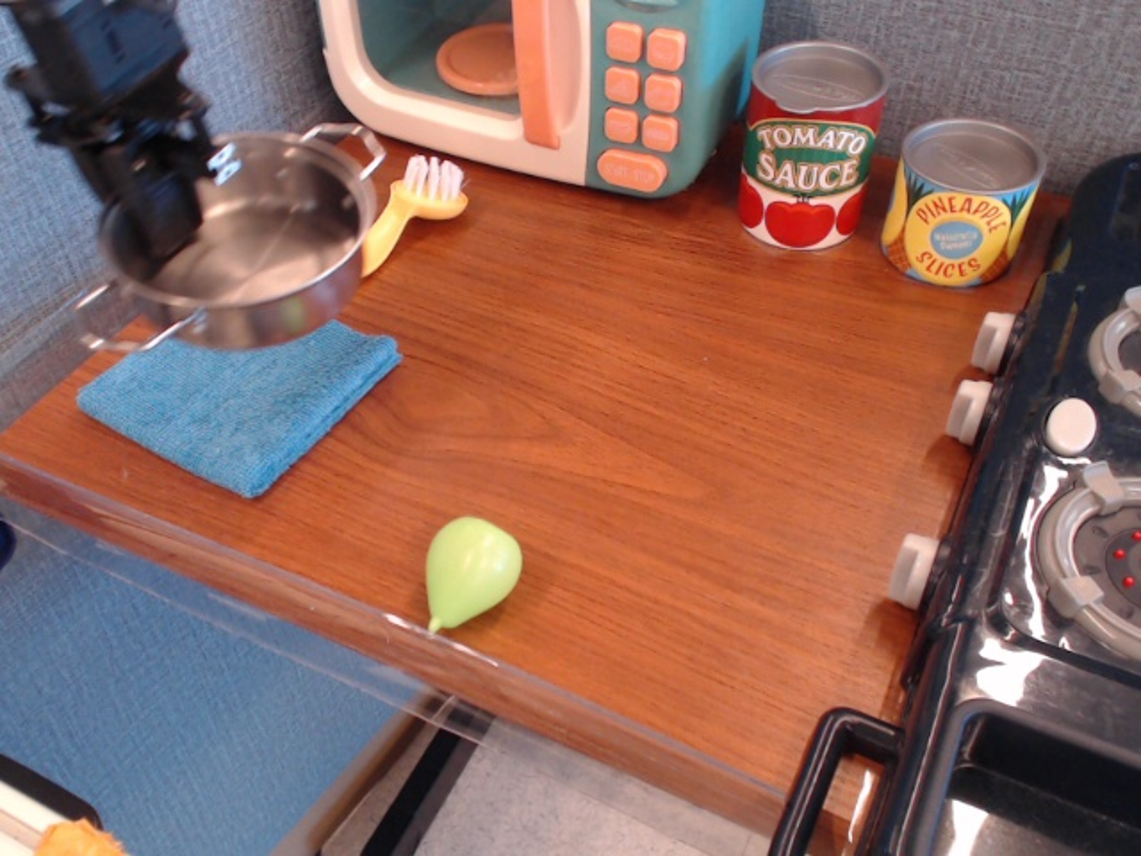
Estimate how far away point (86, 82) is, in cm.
37.7
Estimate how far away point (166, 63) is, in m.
0.400
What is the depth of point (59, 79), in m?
0.384
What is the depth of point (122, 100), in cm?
38.5
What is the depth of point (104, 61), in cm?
37.8
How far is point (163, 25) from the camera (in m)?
0.394
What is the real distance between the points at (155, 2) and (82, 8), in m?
0.030
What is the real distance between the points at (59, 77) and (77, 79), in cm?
1.0
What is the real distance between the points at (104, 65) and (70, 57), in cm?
1.1
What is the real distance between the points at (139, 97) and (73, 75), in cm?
2.2
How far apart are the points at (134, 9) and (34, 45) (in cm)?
3.6
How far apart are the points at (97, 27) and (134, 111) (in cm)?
3.0
